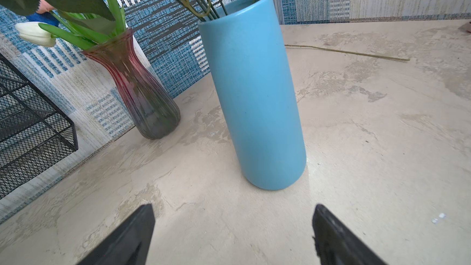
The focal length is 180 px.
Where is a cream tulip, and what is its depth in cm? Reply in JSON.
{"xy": [32, 33], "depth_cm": 27.2}
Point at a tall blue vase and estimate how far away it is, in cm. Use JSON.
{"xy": [244, 45], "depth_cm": 15.1}
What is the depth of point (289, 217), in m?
0.224
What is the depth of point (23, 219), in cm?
37.8
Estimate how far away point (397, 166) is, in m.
0.227
